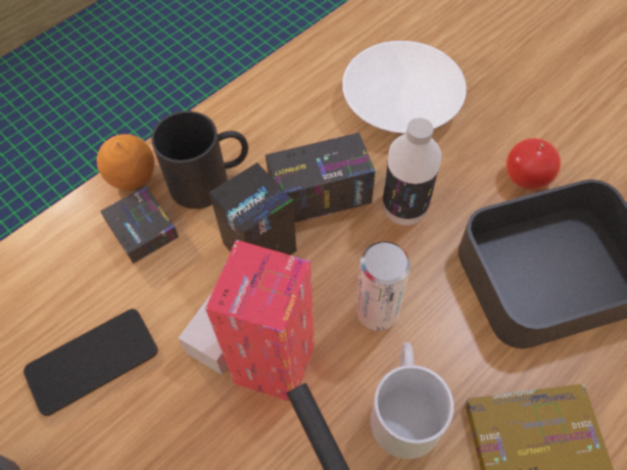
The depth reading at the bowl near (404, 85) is 99.2 cm.
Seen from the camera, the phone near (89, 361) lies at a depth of 77.4 cm.
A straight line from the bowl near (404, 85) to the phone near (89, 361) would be 59.4 cm long.
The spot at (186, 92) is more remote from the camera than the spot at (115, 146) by 123.6 cm.
